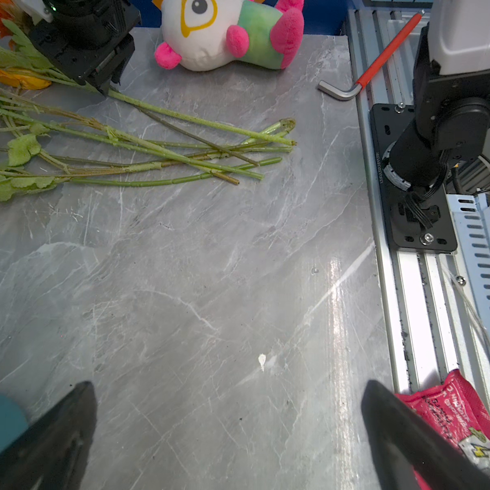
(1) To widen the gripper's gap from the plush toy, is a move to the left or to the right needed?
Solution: right
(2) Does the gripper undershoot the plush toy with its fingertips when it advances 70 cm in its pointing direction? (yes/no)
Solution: No.
